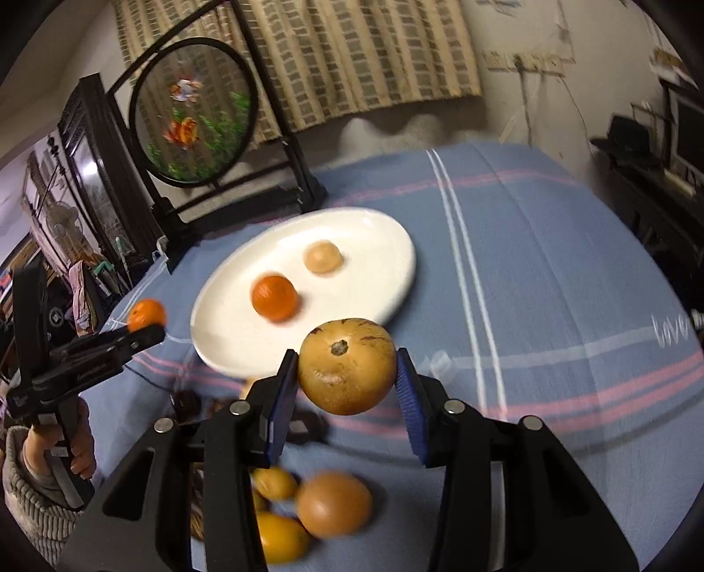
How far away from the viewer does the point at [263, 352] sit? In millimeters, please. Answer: 241 millimetres or so.
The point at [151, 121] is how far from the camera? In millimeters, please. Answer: The camera is 344 millimetres from the point at [151, 121].
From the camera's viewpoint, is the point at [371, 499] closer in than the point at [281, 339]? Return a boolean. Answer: true
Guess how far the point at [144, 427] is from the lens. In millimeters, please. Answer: Somewhere near 210 millimetres.
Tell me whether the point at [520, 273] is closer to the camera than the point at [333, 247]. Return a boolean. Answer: true
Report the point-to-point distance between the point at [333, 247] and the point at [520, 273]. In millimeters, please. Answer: My estimate is 196 millimetres.
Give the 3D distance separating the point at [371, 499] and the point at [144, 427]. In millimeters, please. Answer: About 262 millimetres, straight-line.
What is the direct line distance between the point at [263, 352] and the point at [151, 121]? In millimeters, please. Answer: Estimated: 498 millimetres.
